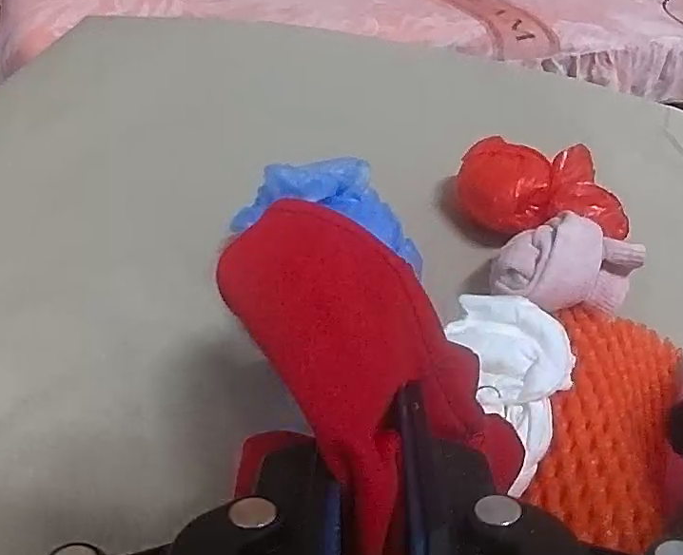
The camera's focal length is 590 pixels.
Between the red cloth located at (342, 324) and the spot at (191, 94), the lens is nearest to the red cloth located at (342, 324).
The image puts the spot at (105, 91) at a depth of 32.9 cm.
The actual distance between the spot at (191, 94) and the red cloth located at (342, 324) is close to 27.1 cm.
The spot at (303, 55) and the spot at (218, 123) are 11.8 cm apart.
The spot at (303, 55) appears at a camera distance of 39.7 cm.
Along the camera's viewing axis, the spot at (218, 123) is 31.5 cm out.
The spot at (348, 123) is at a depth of 33.2 cm.
